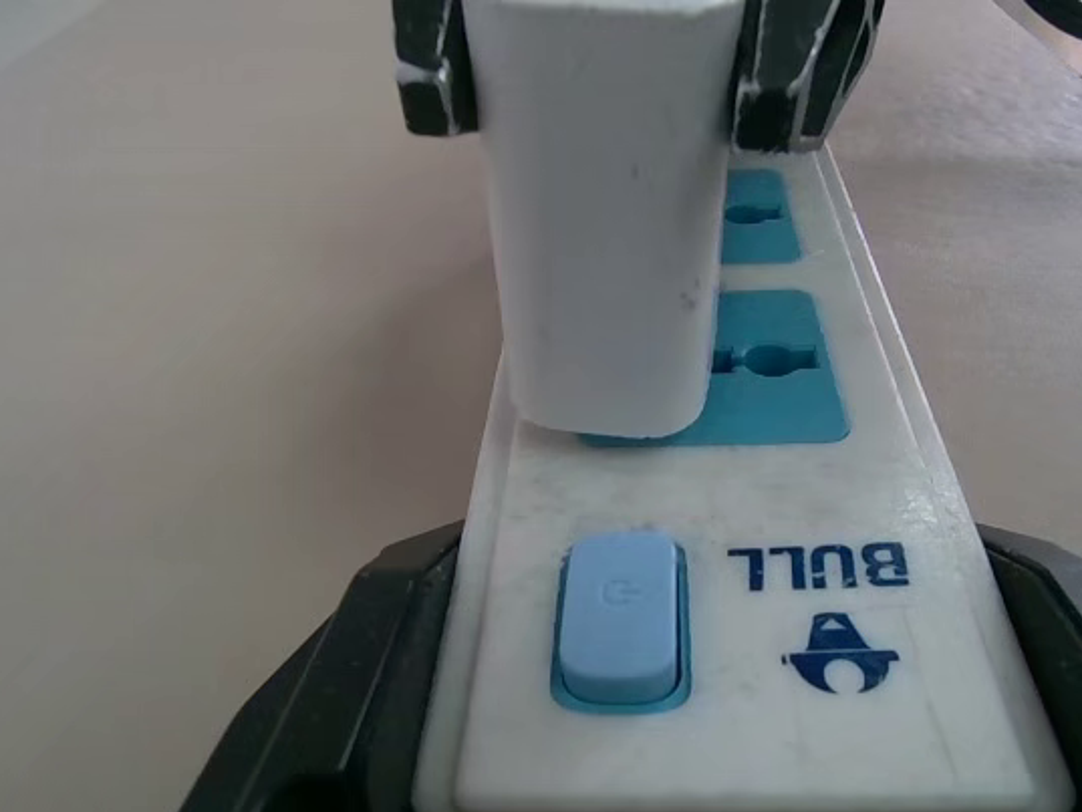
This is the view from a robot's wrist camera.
less depth (the blue outlet faces vs the blue switch) - The blue switch.
the power strip z-depth - 8 cm.
Euclidean distance the power strip to the blue outlet faces - 4 cm.
